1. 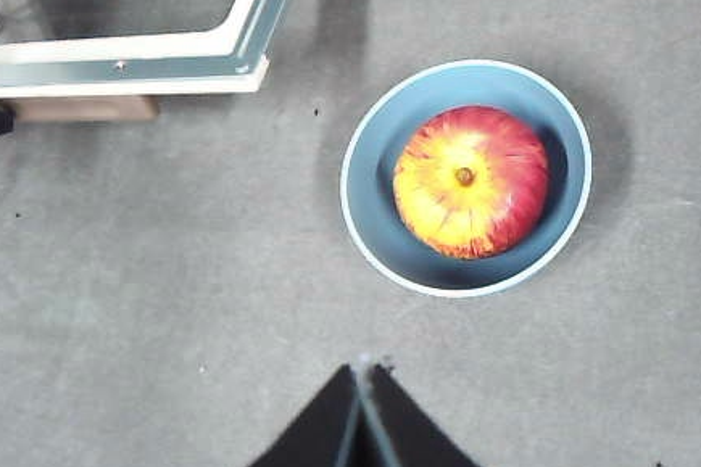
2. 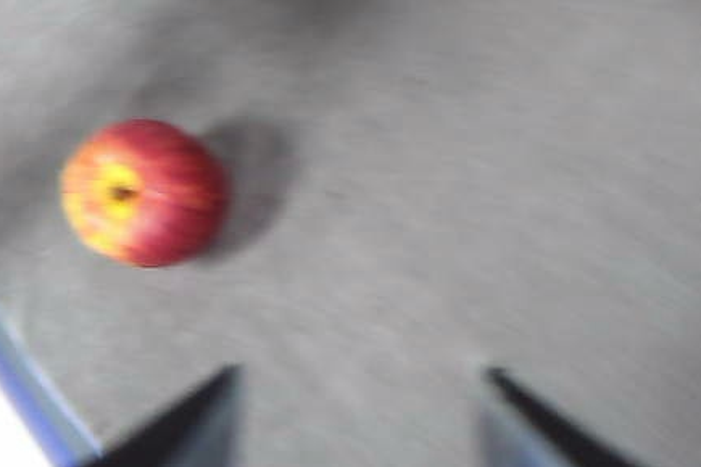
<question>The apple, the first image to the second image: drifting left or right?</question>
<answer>left</answer>
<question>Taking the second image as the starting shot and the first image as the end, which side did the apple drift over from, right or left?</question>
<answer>left</answer>
